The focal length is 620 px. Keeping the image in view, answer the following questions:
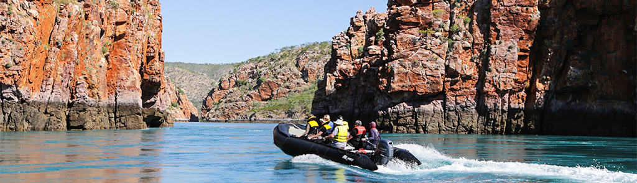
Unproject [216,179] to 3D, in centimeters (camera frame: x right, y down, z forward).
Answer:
(-273, 235, 1664)

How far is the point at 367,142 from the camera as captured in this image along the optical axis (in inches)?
834

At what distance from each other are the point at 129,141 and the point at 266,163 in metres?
14.7

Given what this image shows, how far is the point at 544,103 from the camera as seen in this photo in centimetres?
5709

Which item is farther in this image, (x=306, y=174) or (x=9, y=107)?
(x=9, y=107)

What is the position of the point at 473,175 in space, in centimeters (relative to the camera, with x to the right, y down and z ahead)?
(441, 239, 1773)

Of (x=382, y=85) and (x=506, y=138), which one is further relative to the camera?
(x=382, y=85)

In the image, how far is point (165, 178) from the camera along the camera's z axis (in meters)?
16.2

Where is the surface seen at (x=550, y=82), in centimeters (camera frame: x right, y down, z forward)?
(2133, -83, 5747)

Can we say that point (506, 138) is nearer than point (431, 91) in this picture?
Yes

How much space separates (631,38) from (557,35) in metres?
6.75

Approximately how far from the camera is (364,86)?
69.3 m

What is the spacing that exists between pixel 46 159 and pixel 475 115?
146 feet

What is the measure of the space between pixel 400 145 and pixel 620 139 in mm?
25526

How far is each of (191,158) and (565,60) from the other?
43981mm

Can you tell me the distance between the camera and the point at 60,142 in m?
31.0

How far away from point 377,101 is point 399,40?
22.0 feet

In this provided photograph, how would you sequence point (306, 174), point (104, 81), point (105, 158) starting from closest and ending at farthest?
point (306, 174)
point (105, 158)
point (104, 81)

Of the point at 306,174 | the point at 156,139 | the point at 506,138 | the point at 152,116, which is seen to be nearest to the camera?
the point at 306,174

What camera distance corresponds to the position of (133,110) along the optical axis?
59.4m

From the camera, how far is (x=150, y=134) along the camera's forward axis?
45.4 meters

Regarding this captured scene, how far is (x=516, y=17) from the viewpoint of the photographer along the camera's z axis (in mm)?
58406

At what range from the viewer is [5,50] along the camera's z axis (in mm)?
40750
